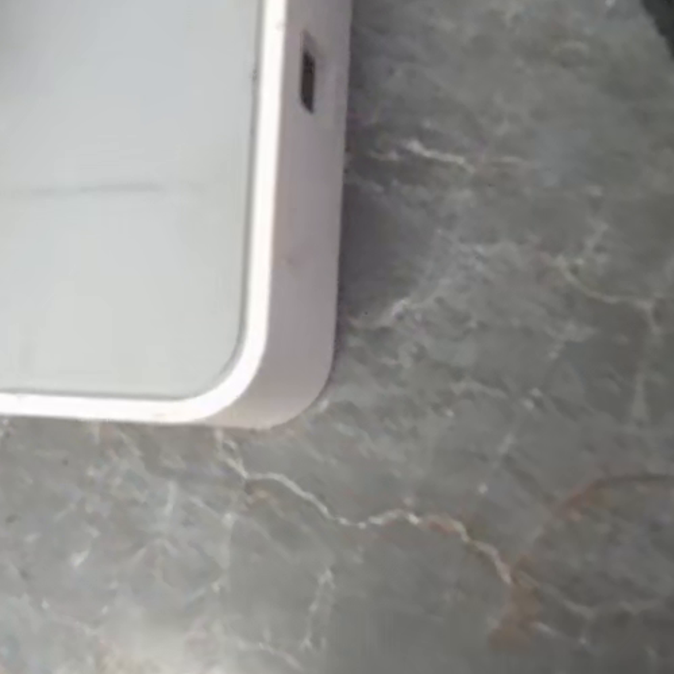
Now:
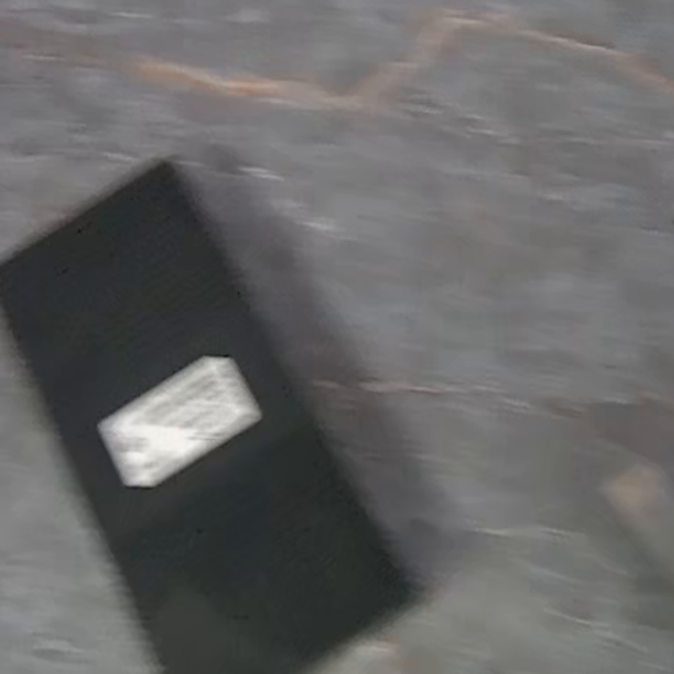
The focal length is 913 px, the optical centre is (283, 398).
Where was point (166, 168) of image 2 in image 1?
out of view
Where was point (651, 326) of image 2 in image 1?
out of view
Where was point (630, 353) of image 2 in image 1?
out of view
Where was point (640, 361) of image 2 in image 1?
out of view
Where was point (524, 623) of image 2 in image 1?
out of view
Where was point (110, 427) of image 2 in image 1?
out of view
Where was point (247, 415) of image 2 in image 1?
out of view
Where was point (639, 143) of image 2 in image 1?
out of view
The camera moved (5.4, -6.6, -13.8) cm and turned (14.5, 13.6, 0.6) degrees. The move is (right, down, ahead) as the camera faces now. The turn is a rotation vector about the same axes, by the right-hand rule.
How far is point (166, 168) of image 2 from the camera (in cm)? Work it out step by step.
Same point in image 1: out of view, so can't triangulate
Depth by eye ≈ 26.6 cm
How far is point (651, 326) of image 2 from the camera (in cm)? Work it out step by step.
Same point in image 1: out of view, so can't triangulate
Depth by eye ≈ 25.6 cm
